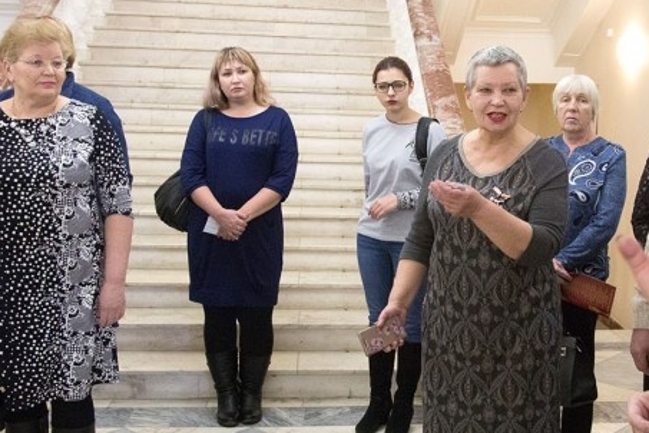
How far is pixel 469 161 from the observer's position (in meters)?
2.27

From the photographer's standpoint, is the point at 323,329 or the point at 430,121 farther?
the point at 323,329

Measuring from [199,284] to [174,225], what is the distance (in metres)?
0.29

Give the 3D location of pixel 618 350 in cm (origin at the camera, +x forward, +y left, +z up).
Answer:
(526, -193, -88)

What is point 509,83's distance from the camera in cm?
216

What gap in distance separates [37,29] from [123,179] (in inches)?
20.1

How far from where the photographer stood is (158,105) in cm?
659

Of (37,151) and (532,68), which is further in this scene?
(532,68)

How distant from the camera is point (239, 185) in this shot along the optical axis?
369 centimetres

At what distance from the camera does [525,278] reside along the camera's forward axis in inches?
85.7

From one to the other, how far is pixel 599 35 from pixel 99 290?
17.6 feet

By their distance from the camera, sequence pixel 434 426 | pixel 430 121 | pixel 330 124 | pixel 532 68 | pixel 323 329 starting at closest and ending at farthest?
pixel 434 426, pixel 430 121, pixel 323 329, pixel 330 124, pixel 532 68

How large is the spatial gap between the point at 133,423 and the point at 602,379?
254 cm

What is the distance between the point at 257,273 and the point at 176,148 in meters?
2.46

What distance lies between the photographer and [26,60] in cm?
253

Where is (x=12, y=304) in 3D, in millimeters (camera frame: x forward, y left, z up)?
(2617, 916, -258)

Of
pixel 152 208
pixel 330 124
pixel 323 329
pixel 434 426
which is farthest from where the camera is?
pixel 330 124

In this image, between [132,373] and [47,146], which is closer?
[47,146]

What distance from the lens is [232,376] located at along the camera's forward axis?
3962 millimetres

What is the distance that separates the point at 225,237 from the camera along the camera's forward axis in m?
3.66

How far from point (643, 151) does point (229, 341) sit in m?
3.57

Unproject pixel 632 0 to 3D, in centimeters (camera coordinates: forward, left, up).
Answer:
(600, -234, 165)

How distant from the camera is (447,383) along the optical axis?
7.51 feet
